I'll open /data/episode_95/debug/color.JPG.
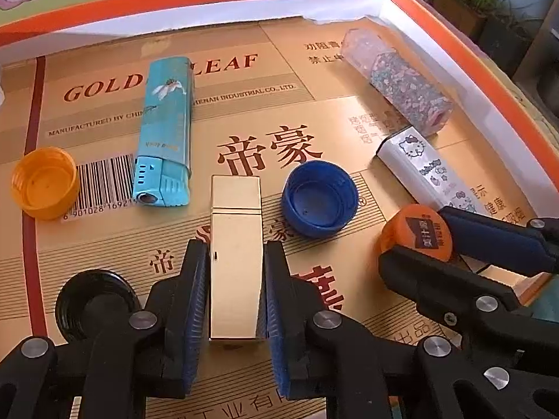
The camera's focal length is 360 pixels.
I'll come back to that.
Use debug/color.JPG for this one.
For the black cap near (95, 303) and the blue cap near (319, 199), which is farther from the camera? The blue cap.
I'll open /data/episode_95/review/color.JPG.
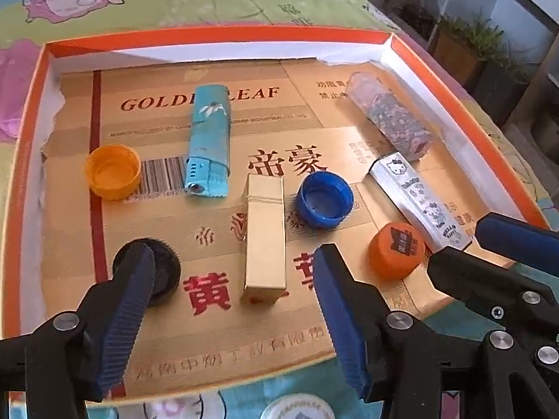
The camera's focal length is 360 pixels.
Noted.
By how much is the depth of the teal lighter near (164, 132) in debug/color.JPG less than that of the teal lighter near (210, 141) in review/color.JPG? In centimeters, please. 5.0 cm.
